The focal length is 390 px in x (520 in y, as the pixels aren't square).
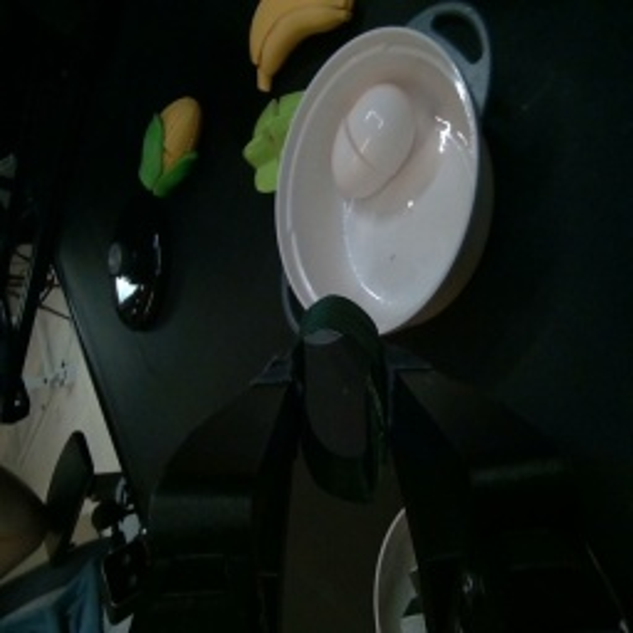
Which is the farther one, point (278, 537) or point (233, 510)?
point (278, 537)

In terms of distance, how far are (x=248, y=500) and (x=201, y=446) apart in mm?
17

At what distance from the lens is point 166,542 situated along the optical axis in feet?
0.229

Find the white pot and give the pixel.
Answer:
[389, 174]

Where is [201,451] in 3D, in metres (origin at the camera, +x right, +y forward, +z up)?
(-0.024, 0.081, -0.021)

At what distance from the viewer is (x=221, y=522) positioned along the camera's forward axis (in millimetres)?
70

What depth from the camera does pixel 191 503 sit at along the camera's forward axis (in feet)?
0.231

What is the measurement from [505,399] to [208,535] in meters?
0.165

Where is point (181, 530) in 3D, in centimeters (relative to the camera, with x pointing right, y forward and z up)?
(-2.4, 7.0, -2.9)

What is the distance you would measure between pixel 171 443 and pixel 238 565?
0.338 m

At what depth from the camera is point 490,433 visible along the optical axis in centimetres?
8.1

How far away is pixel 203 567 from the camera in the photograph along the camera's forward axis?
0.069 m

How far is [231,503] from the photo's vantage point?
0.232 ft

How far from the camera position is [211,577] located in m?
0.068

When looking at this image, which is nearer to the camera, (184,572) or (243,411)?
(184,572)

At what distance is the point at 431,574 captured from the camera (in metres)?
0.100
